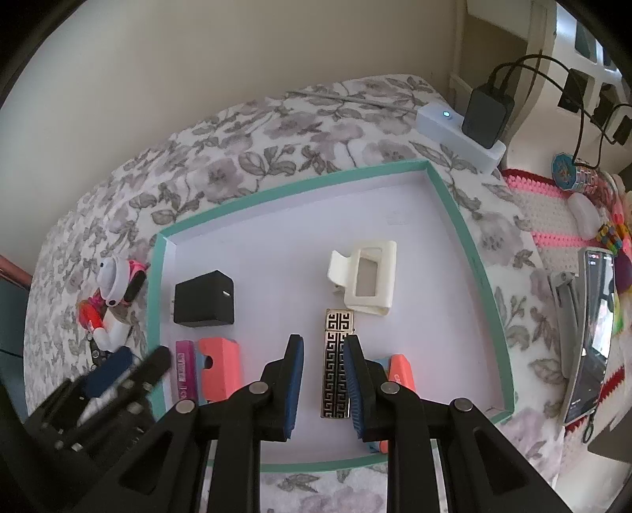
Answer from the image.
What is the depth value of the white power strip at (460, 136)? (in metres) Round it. 0.21
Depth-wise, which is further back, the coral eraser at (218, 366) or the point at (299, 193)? point at (299, 193)
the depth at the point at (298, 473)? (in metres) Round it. 0.15
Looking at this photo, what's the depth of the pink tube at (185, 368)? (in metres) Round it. 0.18
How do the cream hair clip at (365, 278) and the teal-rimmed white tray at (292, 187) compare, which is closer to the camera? cream hair clip
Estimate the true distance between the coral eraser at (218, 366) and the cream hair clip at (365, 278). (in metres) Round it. 0.13
